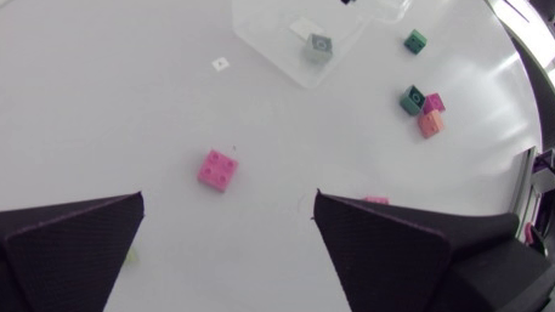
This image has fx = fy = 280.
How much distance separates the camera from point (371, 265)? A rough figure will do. 3 inches
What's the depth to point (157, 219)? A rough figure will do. 10 inches
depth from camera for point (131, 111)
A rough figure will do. 11 inches
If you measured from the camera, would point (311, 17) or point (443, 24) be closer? point (311, 17)
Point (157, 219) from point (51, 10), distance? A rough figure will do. 15 inches
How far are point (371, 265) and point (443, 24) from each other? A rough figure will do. 26 inches
